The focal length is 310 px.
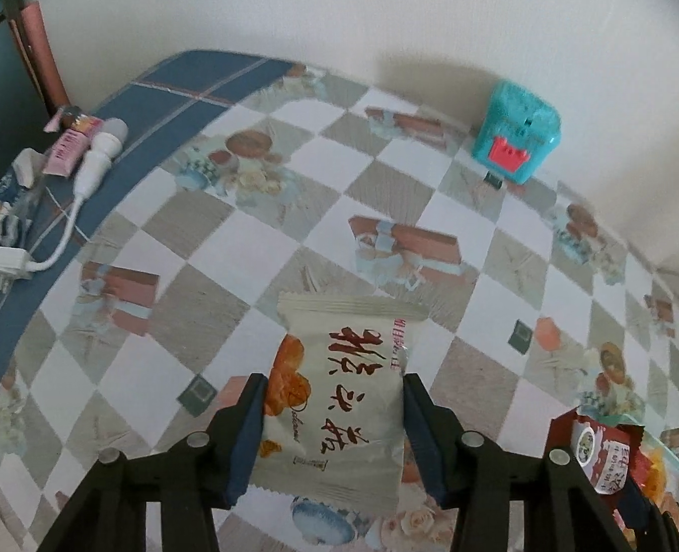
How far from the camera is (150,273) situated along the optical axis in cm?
21.3

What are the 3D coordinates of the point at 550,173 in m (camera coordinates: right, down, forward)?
(0.277, -0.142, 0.323)

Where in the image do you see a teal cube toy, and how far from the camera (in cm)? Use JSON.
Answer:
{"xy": [517, 132], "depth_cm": 24.6}

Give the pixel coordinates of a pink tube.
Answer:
[69, 150]

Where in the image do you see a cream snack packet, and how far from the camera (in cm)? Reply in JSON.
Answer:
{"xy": [341, 404], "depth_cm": 10.4}

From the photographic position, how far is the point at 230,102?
0.325 meters

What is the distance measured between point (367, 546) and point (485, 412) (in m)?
0.123

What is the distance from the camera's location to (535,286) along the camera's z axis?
24.0 centimetres

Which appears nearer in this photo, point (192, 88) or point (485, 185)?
point (485, 185)

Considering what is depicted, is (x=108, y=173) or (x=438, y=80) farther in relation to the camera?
(x=438, y=80)

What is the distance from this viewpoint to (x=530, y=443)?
0.579 feet

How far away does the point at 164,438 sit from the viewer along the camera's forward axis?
0.160 metres

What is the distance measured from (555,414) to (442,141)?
30.0 cm

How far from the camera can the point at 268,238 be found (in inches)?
9.28

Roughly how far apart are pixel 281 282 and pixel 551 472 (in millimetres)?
197

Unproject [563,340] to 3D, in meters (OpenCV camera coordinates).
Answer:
(0.200, 0.052, 0.218)

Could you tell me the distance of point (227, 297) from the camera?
21.0 cm

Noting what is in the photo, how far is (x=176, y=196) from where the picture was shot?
250 mm

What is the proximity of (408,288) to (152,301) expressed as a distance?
0.194 metres
